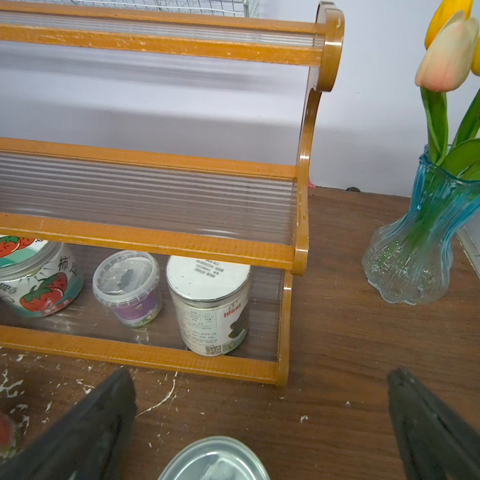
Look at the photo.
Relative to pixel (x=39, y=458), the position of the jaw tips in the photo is higher.
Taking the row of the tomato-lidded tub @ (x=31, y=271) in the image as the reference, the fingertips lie below it.
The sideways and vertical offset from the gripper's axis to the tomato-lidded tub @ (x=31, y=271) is 25 centimetres to the left and 8 centimetres down.
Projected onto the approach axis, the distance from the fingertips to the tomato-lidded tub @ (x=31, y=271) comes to 18 centimetres.
